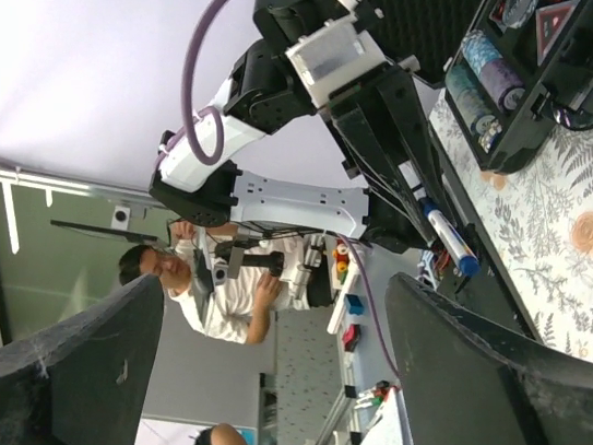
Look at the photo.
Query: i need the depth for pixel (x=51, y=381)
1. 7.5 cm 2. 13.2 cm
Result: 1.
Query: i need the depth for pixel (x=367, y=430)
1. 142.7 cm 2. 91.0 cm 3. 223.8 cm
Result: 2.
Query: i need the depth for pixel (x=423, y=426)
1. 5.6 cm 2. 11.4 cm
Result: 2.
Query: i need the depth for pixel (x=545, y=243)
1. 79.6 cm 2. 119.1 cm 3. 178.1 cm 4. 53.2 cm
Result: 4.
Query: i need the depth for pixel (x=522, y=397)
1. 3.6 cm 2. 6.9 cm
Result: 2.
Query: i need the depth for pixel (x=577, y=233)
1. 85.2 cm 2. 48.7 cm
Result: 2.
